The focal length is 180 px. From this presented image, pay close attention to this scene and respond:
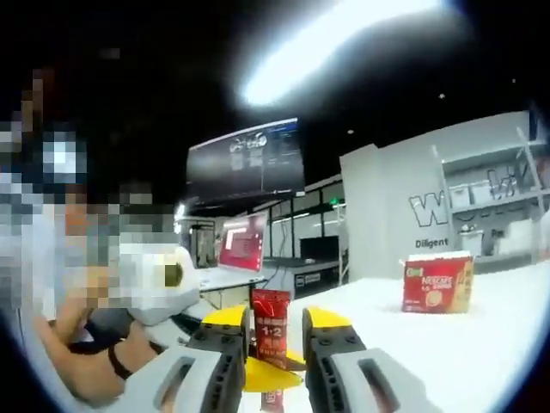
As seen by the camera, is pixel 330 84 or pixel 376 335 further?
pixel 330 84

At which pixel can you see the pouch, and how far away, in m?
[271, 323], 0.108 m

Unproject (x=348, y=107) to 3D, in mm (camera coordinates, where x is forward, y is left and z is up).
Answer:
(1795, -894, 1440)

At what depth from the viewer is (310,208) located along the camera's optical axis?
4.315 meters

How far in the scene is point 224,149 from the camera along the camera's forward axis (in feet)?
2.545

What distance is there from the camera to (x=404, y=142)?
2130 mm

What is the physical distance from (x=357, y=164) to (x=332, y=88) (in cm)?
141.6

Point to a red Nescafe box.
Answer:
(436,282)

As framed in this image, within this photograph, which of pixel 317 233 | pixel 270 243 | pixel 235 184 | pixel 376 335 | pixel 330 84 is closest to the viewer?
pixel 376 335

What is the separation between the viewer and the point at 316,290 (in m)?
2.365

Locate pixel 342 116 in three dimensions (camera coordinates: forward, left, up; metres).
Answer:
(1.979, -0.866, 1.398)

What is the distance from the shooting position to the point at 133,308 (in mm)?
108

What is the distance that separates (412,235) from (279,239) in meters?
3.536

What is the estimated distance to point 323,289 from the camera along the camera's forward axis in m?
2.432

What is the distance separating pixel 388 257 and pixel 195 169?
2542mm

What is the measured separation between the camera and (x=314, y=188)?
4160 millimetres

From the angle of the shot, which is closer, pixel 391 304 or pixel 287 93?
pixel 391 304

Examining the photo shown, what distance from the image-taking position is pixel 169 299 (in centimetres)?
13.6

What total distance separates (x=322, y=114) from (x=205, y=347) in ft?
8.168

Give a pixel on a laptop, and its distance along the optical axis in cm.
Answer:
(240,248), 76.2 cm
